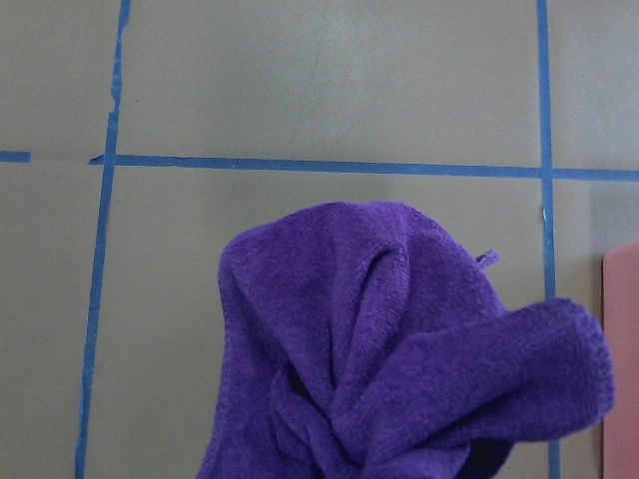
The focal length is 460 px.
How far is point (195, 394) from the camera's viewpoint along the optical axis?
1.308 ft

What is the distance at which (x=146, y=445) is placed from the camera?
393 mm

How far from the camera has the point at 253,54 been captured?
0.43m

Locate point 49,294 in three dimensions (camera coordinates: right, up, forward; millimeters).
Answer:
(-238, -50, 405)

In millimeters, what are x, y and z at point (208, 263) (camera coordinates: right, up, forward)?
(-100, -23, 412)

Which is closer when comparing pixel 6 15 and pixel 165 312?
pixel 165 312

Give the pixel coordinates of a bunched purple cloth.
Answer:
(399, 339)

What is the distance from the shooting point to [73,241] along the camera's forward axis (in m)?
0.41

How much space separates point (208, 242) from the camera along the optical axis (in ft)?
1.36

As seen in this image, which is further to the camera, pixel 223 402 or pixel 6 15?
pixel 6 15

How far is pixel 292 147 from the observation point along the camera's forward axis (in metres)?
0.43

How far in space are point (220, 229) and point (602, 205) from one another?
0.35m

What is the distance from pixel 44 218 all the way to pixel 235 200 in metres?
0.17

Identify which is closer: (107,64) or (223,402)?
(223,402)

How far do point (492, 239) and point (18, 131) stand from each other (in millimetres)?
444

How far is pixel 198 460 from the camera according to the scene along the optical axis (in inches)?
15.45

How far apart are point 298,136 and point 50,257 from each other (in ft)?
0.81

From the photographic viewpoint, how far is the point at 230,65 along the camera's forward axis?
1.421ft
